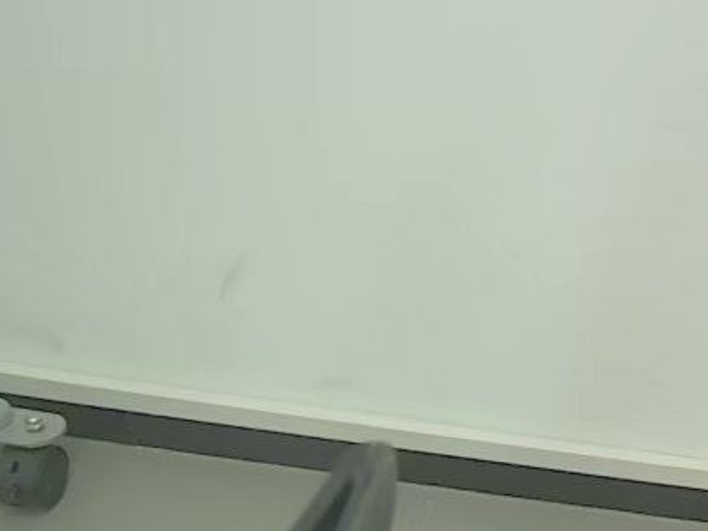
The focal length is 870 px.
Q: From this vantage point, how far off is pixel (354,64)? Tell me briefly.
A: 65 centimeters or so.
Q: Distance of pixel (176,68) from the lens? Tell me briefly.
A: Approximately 68 centimeters.
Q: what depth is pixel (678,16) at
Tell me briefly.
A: That's 58 centimeters.
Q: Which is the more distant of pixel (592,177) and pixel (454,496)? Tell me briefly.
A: It's pixel (454,496).
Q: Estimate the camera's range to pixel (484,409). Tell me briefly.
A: Estimated at 73 centimeters.
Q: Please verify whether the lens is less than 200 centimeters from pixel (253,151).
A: yes
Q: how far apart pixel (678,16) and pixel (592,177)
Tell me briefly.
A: ~12 centimeters
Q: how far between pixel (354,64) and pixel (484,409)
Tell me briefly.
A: Approximately 29 centimeters.
